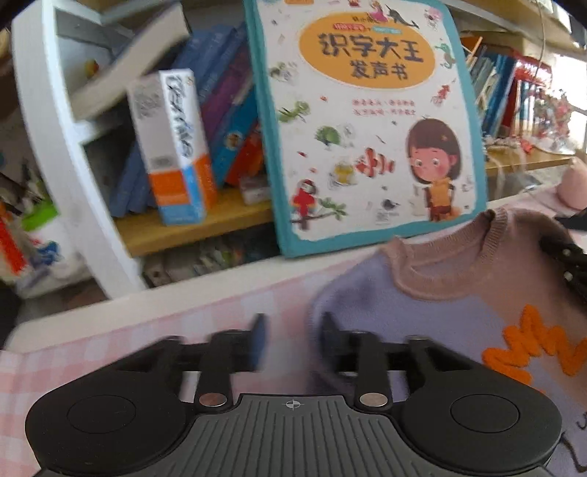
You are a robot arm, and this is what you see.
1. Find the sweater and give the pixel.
459,312
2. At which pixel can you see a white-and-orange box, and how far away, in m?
176,147, 0.203 m
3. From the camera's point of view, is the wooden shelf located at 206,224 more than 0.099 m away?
yep
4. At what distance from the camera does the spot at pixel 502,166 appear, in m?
Looks like 0.301 m.
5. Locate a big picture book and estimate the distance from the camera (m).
367,121, 0.223 m
